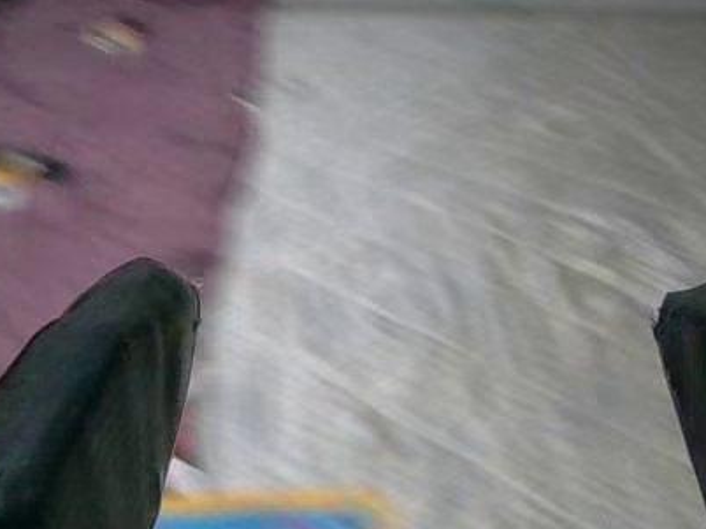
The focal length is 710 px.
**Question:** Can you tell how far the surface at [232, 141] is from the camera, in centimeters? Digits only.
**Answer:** 91

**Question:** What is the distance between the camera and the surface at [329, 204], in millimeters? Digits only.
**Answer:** 832

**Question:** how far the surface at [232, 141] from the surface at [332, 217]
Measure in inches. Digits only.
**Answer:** 8

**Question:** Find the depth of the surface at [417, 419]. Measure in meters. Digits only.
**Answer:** 0.57

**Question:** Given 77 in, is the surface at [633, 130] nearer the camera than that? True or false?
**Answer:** true

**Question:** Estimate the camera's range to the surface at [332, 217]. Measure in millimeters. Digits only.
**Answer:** 810

